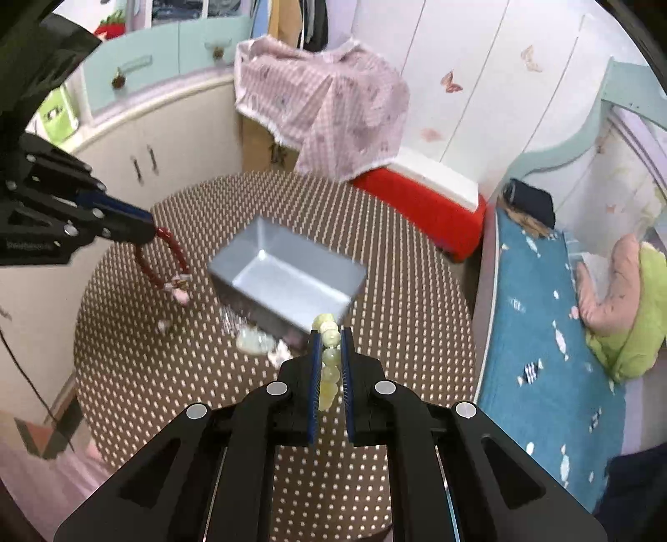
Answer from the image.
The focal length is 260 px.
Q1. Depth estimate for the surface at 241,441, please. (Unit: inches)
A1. 2 inches

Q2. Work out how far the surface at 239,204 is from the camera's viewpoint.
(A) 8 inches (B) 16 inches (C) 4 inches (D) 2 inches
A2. B

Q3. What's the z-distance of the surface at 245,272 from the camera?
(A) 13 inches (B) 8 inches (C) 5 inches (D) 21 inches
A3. A

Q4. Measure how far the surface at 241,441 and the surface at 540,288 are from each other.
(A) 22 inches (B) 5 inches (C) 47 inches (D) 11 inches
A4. C

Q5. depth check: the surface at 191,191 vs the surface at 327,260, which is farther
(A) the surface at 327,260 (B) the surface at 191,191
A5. B

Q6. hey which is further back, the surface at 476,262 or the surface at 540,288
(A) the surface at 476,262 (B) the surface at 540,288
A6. A

